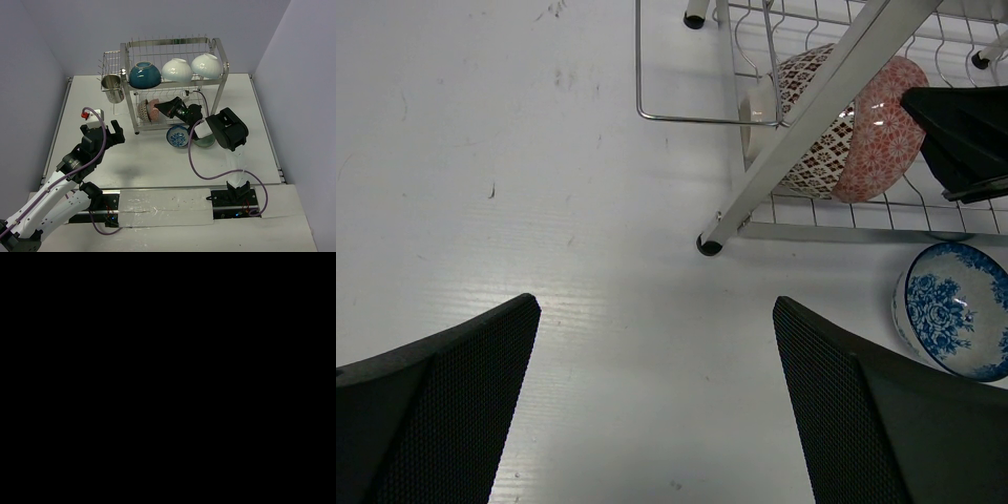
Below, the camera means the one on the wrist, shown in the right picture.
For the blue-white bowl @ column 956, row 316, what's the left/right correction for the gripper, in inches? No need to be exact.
About 11 in to the right, I think.
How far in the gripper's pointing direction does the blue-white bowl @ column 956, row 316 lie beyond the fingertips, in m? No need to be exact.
0.12 m from the fingertips.
